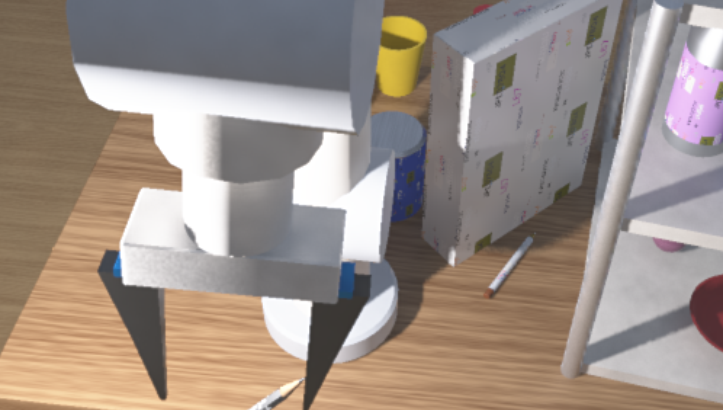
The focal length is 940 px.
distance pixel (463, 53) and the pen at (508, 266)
My estimate is 11.3 inches.
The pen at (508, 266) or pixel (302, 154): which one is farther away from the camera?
the pen at (508, 266)
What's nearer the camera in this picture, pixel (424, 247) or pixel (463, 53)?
It's pixel (463, 53).
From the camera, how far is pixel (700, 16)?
About 24.1 inches from the camera.
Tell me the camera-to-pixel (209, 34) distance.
14.7 inches, roughly.
